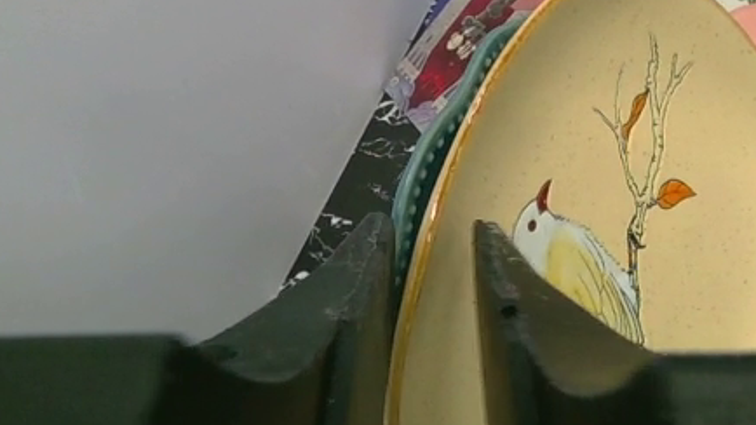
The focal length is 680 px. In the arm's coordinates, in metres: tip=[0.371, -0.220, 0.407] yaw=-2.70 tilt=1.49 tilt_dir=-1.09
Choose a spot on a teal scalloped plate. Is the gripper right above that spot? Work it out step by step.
Teal scalloped plate: at (418, 178)
Going straight down, the gripper lands at: (438, 238)
Error right in the picture ≈ -0.001 m
Error up in the picture ≈ 0.012 m
Picture right, in the arm's axes = (cos(yaw), sin(yaw)) = (cos(-2.70), sin(-2.70)) = (-0.904, -0.427)
Picture up, in the arm's axes = (-sin(yaw), cos(yaw)) = (0.427, -0.904)
Move = error right · picture right + error up · picture up = -0.001 · (-0.904, -0.427) + 0.012 · (0.427, -0.904) = (0.006, -0.010) m
Target = tip + move = (0.371, -0.220) + (0.006, -0.010) = (0.377, -0.230) m
Distance to move = √(0.006² + (-0.010)²) = 0.012 m
Lined up (within 0.02 m)? 0.012 < 0.02, so yes
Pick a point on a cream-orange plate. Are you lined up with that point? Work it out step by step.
Cream-orange plate: at (627, 140)
Going straight down, the gripper lands at: (438, 238)
Error right in the picture ≈ 0.037 m
Error up in the picture ≈ 0.057 m
Picture right, in the arm's axes = (cos(yaw), sin(yaw)) = (cos(-2.70), sin(-2.70)) = (-0.904, -0.427)
Picture up, in the arm's axes = (-sin(yaw), cos(yaw)) = (0.427, -0.904)
Move = error right · picture right + error up · picture up = 0.037 · (-0.904, -0.427) + 0.057 · (0.427, -0.904) = (-0.009, -0.067) m
Target = tip + move = (0.371, -0.220) + (-0.009, -0.067) = (0.362, -0.287) m
Distance to move = √((-0.009)² + (-0.067)²) = 0.068 m
Lined up (within 0.02 m)? 0.068 ≥ 0.02, so no
